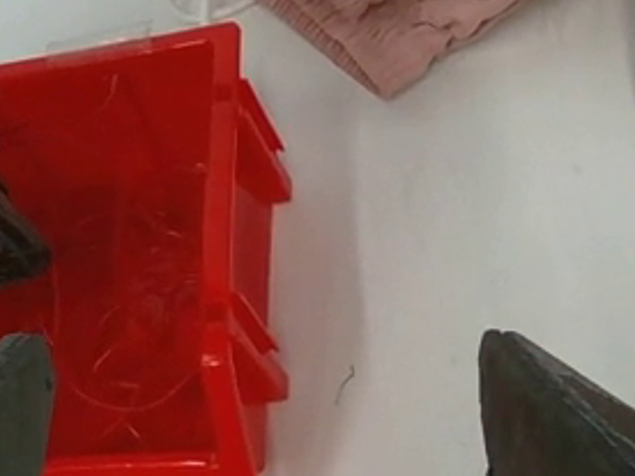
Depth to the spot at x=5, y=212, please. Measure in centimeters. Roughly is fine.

Around 31cm.

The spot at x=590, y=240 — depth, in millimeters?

Around 381mm.

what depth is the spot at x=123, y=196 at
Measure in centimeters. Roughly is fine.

Around 45cm.

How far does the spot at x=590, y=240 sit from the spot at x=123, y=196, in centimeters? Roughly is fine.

Around 20cm.

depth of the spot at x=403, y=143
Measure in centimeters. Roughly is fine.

Around 42cm.

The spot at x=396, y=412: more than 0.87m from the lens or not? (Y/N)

N.

